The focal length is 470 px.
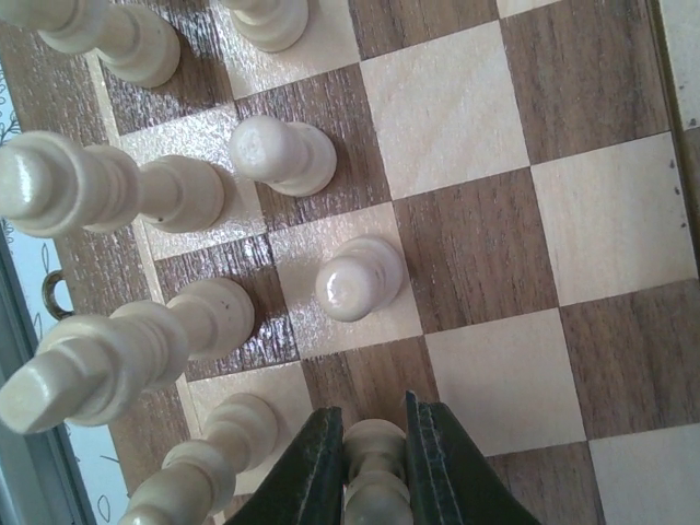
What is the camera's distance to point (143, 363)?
0.238 feet

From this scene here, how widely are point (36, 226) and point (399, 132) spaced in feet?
0.22

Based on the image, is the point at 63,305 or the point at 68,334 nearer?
the point at 68,334

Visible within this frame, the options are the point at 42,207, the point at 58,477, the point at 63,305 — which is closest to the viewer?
the point at 42,207

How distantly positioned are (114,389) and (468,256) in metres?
0.07

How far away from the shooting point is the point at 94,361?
6.5cm

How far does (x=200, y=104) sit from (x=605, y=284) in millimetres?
98

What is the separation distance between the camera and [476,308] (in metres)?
0.10

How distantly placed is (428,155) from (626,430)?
0.07m

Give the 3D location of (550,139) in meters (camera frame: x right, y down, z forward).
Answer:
(0.042, -0.025, 0.095)

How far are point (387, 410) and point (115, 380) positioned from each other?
61 millimetres

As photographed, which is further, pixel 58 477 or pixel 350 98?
pixel 58 477

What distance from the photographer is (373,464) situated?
0.278 feet

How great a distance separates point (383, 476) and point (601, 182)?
72mm

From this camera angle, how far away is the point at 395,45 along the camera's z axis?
0.326 ft

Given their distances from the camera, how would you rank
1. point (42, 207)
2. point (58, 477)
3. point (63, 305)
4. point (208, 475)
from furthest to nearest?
point (58, 477)
point (63, 305)
point (208, 475)
point (42, 207)

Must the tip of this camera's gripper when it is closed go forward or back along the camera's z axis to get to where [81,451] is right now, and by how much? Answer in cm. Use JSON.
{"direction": "forward", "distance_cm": 6.0}

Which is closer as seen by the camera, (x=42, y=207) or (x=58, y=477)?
(x=42, y=207)

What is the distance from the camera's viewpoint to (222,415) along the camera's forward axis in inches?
4.17

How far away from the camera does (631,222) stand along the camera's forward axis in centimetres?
9.3

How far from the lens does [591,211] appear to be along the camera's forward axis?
3.73 inches

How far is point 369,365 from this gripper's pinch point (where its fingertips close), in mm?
17

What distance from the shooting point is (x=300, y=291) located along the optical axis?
0.11 m

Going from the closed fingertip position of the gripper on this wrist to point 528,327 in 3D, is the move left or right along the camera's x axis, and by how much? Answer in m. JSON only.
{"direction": "right", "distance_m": 0.032}

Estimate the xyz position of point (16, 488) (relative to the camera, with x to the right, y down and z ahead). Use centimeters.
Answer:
(-11.1, 7.5, 16.0)

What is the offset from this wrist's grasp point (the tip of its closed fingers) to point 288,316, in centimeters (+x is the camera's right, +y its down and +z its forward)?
(-2.1, -2.2, 1.6)

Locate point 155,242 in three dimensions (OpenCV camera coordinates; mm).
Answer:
(-47, -5, 115)
